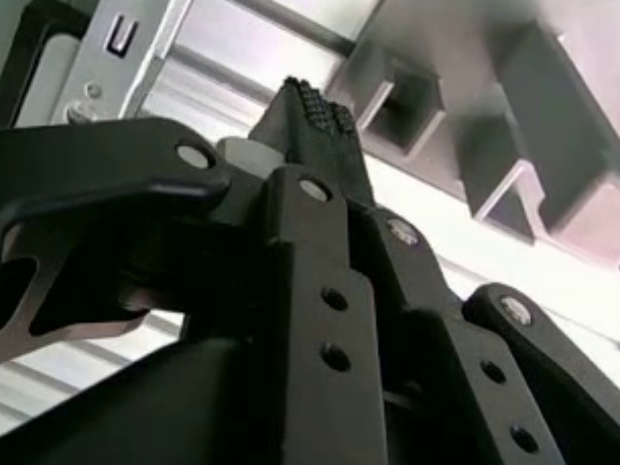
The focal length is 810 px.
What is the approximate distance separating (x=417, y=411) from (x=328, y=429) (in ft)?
0.080

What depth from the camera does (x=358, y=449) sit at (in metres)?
0.075

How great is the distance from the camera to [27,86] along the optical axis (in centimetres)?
20.9

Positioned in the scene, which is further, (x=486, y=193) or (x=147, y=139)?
(x=486, y=193)

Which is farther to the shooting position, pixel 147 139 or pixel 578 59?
pixel 578 59

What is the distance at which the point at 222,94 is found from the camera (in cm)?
39.2

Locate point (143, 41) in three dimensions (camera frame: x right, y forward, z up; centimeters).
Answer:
(-4.2, 20.0, 4.8)

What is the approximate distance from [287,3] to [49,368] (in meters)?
0.274

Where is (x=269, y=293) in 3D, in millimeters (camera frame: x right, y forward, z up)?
(-5, 95, -7)

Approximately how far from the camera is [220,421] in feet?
0.261

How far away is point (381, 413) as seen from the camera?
3.20 inches

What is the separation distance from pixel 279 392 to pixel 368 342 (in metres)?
0.018

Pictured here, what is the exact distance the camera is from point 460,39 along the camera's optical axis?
1.204ft

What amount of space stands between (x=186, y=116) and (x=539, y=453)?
335 millimetres

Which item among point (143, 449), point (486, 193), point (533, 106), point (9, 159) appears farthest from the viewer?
point (486, 193)

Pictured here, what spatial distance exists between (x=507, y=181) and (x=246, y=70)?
13.2 centimetres

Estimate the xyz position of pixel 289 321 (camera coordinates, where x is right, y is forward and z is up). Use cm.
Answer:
(-0.2, 8.6, -0.9)

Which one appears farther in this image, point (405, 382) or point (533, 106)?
point (533, 106)

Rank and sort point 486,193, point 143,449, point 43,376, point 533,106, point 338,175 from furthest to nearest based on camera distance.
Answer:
point 43,376
point 486,193
point 533,106
point 338,175
point 143,449

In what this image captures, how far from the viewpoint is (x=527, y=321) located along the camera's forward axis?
0.398ft

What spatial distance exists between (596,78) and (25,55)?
0.268m

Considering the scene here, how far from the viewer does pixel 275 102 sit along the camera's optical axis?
0.536ft

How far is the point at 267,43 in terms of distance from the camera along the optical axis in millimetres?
377
